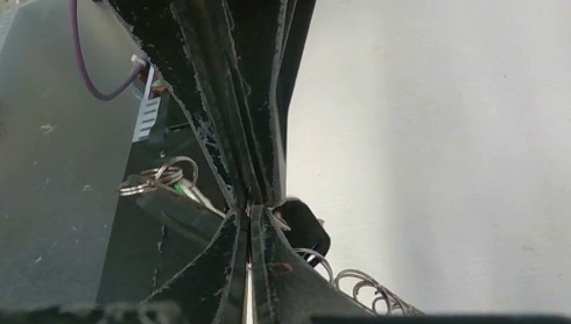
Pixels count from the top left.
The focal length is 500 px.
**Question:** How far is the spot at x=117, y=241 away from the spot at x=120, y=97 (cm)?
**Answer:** 20 cm

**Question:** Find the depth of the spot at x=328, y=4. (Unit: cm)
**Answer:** 53 cm

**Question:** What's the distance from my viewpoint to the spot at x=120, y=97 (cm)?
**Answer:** 60 cm

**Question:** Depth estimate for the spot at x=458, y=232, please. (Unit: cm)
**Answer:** 36 cm

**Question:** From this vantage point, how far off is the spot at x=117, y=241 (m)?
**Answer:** 0.48 m

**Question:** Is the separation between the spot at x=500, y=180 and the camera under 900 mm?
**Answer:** Yes

